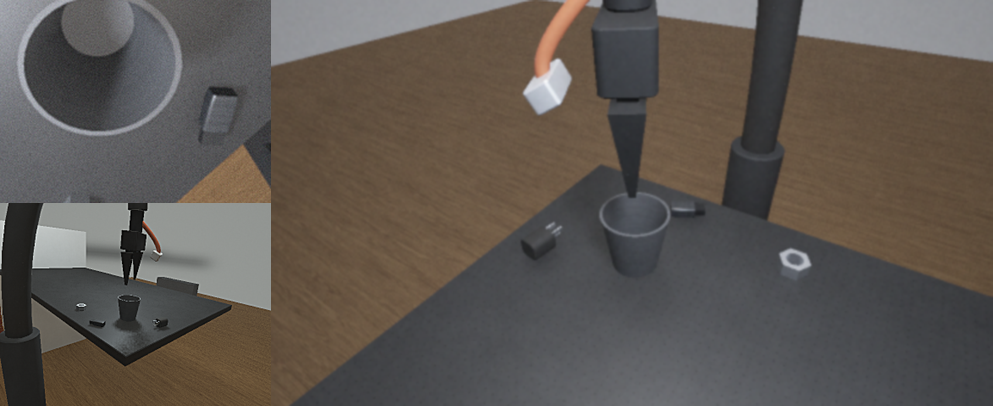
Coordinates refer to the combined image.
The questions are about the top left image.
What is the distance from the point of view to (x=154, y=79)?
0.584 ft

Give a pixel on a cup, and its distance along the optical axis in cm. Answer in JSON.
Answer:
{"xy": [99, 61], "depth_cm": 22.1}

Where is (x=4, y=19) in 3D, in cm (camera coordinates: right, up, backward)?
(-9.3, 5.8, -20.6)

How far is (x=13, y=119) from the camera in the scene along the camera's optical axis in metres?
0.253

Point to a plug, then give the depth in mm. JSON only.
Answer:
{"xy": [216, 115], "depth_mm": 252}

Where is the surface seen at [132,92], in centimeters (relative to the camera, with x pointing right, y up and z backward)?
(-0.3, 0.6, -18.9)

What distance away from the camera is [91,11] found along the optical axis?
0.207 m

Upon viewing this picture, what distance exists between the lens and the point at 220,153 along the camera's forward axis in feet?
0.968

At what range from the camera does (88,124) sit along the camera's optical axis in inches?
6.88

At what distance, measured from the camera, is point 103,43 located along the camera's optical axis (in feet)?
0.725

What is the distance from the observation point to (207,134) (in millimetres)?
264

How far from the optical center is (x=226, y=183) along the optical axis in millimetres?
1570
